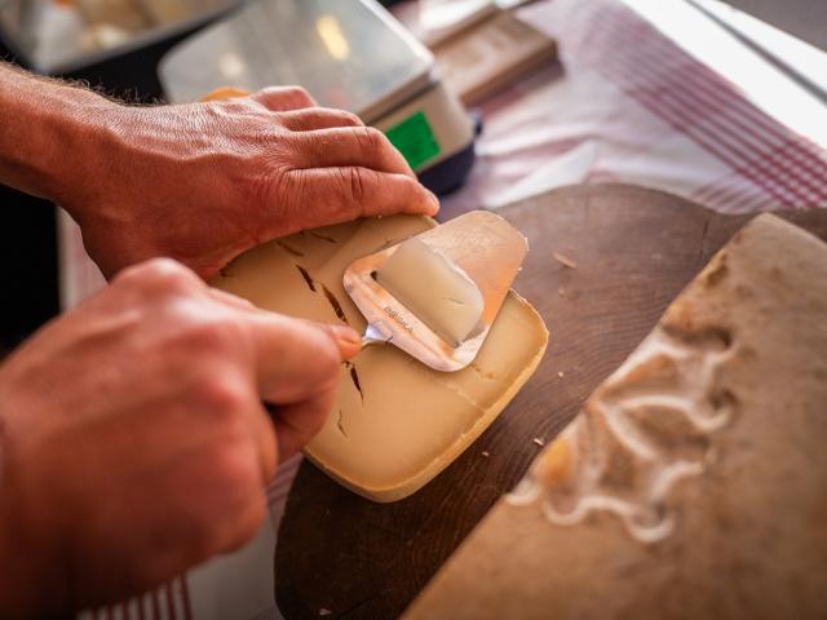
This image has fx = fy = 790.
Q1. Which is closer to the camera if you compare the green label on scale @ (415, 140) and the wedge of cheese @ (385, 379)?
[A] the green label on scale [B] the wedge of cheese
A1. [B] the wedge of cheese

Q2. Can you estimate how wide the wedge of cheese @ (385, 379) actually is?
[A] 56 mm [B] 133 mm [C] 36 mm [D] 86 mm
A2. [B] 133 mm

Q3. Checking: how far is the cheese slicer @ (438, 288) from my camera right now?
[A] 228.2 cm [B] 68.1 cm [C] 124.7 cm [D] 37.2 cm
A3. [D] 37.2 cm

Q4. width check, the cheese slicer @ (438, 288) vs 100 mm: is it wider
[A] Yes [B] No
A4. [B] No

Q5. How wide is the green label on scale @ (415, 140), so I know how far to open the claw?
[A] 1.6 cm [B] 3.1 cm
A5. [B] 3.1 cm

